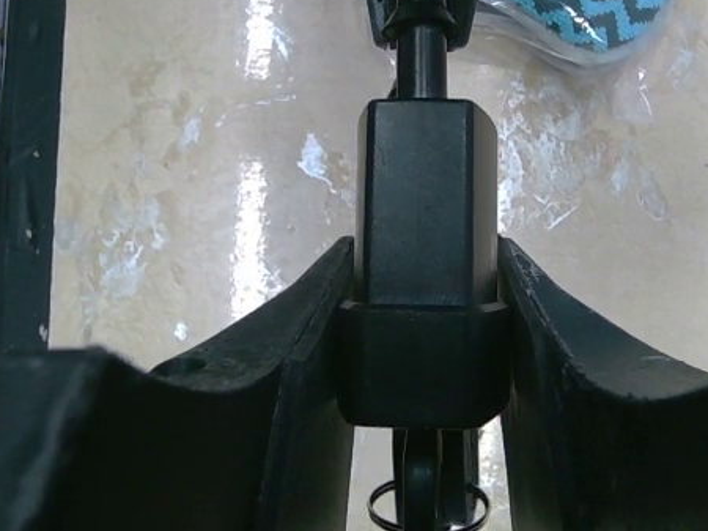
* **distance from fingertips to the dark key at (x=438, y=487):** 5.8cm.
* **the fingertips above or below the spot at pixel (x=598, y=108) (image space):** Below.
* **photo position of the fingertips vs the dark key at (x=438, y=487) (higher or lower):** Higher.
